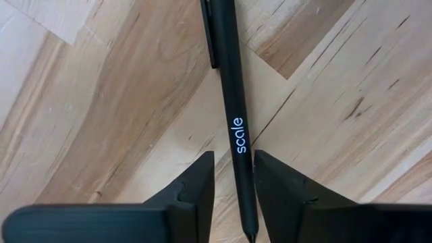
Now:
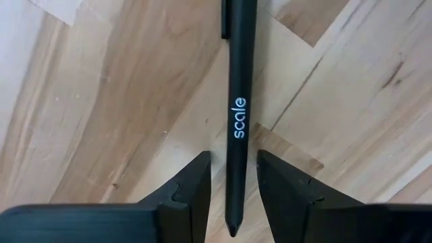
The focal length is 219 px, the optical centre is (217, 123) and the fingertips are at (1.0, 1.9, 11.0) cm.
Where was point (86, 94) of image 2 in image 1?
[78, 106]
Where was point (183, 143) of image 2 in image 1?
[167, 157]
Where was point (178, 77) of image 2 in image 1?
[166, 97]
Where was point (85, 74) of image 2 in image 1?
[80, 88]
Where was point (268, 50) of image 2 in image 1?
[248, 79]
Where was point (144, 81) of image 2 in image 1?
[134, 98]
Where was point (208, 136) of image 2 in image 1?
[190, 151]
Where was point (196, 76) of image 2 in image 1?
[183, 97]
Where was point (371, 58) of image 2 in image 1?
[336, 93]
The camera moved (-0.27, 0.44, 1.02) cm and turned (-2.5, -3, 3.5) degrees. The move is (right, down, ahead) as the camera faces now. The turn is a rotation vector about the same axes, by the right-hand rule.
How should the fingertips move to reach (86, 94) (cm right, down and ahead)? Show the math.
Match in image 1: (78, 106)
Lens distortion: small
Corrected for the turn = (78, 106) rotated by (2.5, 3, -3.5) degrees = (92, 105)
Parallax in y = 105 - 94 = 11 px
Pixels from centre = 105 - 123 = -18 px
Depth = (focal length × move down - pixels from centre × move ahead) / parallax = (219 × 0.44 - (-18) × 1.02) / 11 = (96.36 - (-18.36)) / 11 = 114.72 / 11 = 10.4 cm
Right of the camera = (x - centre x) × depth / focal length = (86 - 217) × 10.4 / 219 = -6.2 cm
Down from the camera = (y - centre y) × depth / focal length = (94 - 123) × 10.4 / 219 = -1.4 cm
Offset = (right, down, depth) - fingertips = (-6.2, -1.4, 10.4) - (1.0, 1.9, 11.0) = (-7.2, -3.3, -0.6) cm
If I closed now, would that point be between the fingertips? no
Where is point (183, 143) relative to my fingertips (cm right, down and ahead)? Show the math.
Match in image 1: (167, 157)
Lens distortion: small
Corrected for the turn = (167, 157) rotated by (2.5, 3, -3.5) degrees = (181, 150)
Parallax in y = 150 - 143 = 7 px, too small to triangulate
Estimated depth ≈ 10.6 cm
Right of the camera = (x - centre x) × depth / focal length = (183 - 217) × 10.6 / 219 = -1.6 cm
Down from the camera = (y - centre y) × depth / focal length = (143 - 123) × 10.6 / 219 = 1.0 cm
Offset = (right, down, depth) - fingertips = (-1.6, 1.0, 10.6) - (1.0, 1.9, 11.0) = (-2.6, -0.9, -0.4) cm
If I closed now, would that point be between the fingertips? maybe
